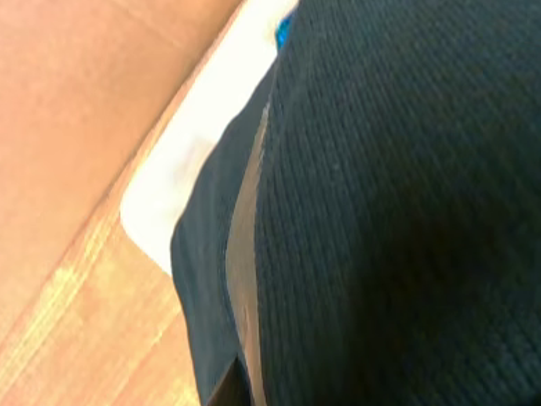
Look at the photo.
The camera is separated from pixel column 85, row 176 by 0.515 meters.
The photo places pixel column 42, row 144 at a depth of 0.449 meters.
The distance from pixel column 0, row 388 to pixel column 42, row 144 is 0.344 meters.
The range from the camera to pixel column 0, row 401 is 0.589 meters.
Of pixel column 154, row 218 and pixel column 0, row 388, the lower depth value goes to pixel column 154, row 218.
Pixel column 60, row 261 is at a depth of 0.570 meters.
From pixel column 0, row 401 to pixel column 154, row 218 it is 0.413 meters.
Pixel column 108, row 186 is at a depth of 0.550 meters.
